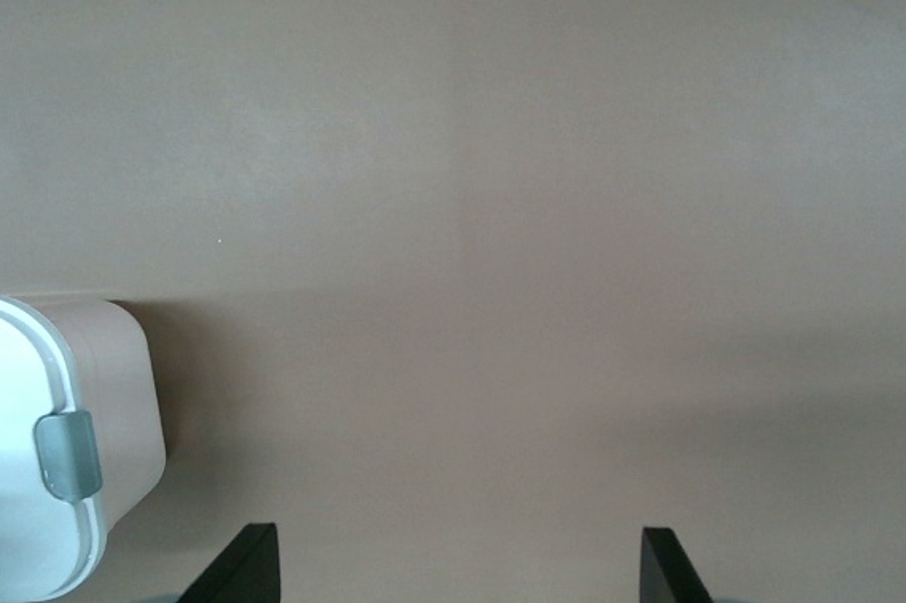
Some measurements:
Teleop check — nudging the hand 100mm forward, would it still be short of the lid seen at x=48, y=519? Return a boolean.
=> true
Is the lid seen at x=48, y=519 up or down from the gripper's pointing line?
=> down
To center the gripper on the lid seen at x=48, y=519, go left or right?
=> left
